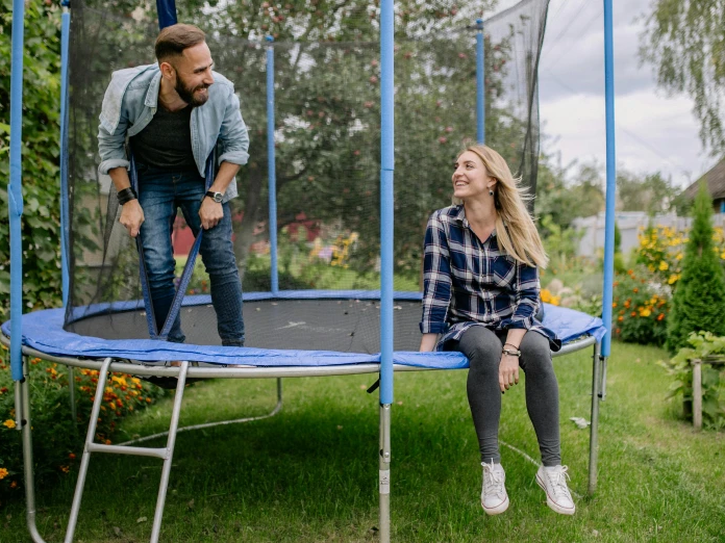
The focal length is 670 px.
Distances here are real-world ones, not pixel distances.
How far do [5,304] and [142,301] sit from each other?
96 centimetres

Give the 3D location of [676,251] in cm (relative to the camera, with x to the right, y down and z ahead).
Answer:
(215, -14, 461)

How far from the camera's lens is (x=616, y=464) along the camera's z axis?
2.21 metres

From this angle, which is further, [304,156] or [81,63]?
[304,156]

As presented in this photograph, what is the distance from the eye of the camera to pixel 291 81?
290 centimetres

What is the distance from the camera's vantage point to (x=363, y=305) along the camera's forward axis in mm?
2715

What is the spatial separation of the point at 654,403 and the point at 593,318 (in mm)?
1180

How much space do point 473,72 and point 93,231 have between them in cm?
169

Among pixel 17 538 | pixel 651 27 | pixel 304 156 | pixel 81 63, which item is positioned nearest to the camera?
pixel 17 538

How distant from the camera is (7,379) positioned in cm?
219

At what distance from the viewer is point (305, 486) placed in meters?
2.03

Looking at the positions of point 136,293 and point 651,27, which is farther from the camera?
point 651,27

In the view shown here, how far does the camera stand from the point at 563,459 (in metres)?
2.26

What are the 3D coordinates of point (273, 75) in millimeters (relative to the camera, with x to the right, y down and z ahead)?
(-394, -868, 2945)

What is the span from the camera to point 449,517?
176 cm

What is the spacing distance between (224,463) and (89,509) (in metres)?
0.50

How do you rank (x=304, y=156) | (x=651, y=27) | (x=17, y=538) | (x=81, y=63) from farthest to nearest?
(x=651, y=27) > (x=304, y=156) > (x=81, y=63) > (x=17, y=538)

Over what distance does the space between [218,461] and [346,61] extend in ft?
5.55

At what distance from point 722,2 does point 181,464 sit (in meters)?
5.08

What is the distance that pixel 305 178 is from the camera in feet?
9.20

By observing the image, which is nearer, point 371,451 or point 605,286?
point 605,286

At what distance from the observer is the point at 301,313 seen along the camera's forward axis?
8.54ft

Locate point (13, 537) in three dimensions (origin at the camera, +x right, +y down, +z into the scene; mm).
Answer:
(-883, 672, 1672)
